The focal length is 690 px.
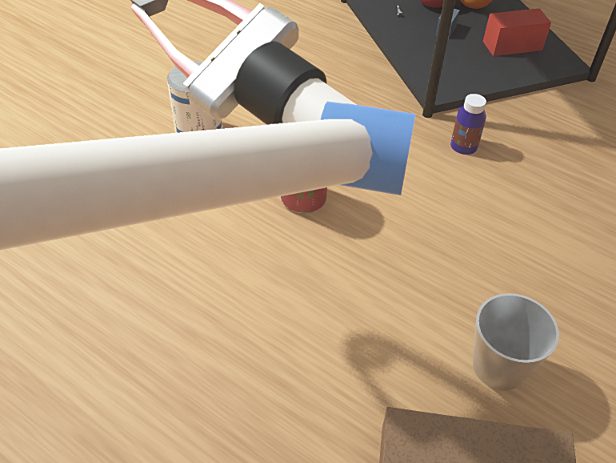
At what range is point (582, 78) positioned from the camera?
1.195 metres

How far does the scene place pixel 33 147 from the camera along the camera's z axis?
360 mm

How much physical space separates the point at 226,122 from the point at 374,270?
367 millimetres

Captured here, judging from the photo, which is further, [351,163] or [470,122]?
[470,122]

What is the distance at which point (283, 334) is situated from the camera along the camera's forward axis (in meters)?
0.842

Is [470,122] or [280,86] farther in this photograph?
[470,122]

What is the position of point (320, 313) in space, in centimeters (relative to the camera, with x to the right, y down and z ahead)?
(1.6, 10.3, 86.4)

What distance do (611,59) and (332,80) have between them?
0.514 meters

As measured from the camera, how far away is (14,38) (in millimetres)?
1243

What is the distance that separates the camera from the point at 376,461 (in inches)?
29.09

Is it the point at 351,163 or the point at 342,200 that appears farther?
the point at 342,200

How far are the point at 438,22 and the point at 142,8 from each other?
712 mm

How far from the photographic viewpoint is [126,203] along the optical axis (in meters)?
0.381

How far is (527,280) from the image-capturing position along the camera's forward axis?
35.66 inches

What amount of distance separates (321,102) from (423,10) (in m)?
0.839

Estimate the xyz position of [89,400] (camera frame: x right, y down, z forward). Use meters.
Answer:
(-0.247, 0.190, 0.779)

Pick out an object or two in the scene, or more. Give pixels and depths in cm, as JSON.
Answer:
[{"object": "nut", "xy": [151, 2], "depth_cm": 66.1}, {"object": "cup", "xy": [512, 337], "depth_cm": 82.1}, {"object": "block", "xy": [516, 31], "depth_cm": 118.5}, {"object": "bottle", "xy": [469, 125], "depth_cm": 102.3}]

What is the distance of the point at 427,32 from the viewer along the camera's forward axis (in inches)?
49.53
